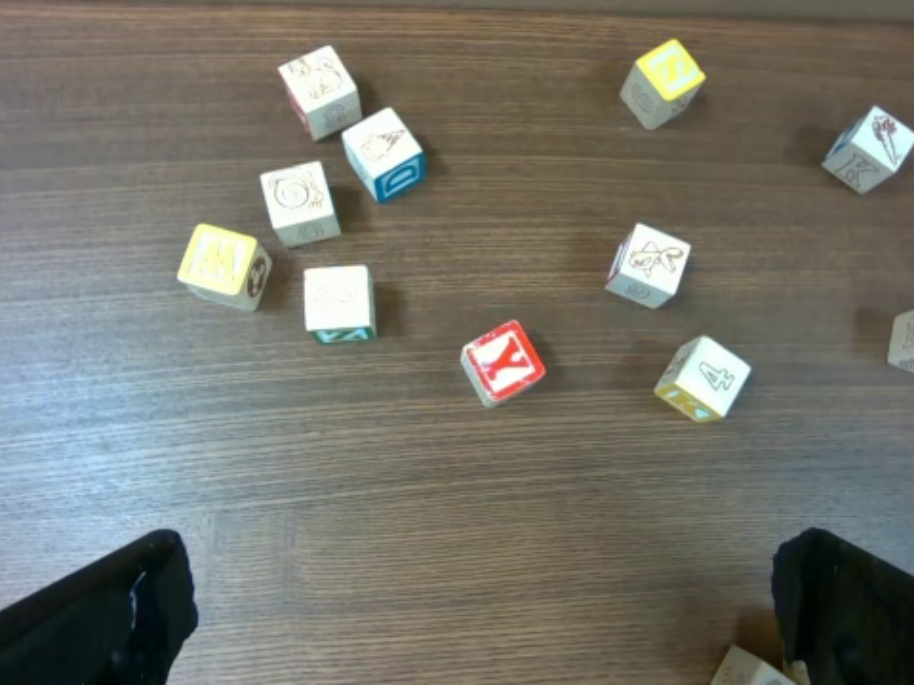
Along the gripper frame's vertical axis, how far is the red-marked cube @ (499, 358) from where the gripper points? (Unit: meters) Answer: down: 0.06 metres
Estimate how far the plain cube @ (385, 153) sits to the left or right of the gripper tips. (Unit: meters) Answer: left: 0.05 metres
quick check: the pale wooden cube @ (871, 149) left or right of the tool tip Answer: right
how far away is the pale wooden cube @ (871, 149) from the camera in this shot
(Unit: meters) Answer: 0.34 metres
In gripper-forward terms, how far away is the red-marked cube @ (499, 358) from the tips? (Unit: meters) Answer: 0.19 metres
